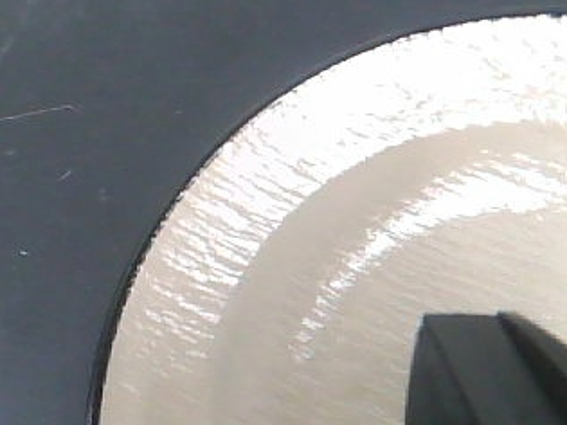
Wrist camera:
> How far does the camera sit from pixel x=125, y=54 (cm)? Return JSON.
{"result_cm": 34.0}
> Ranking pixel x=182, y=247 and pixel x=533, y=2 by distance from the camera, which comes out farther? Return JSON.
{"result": "pixel x=533, y=2"}
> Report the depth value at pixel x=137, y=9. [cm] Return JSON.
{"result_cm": 34.7}
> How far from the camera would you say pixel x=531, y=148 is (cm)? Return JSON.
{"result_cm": 24.9}
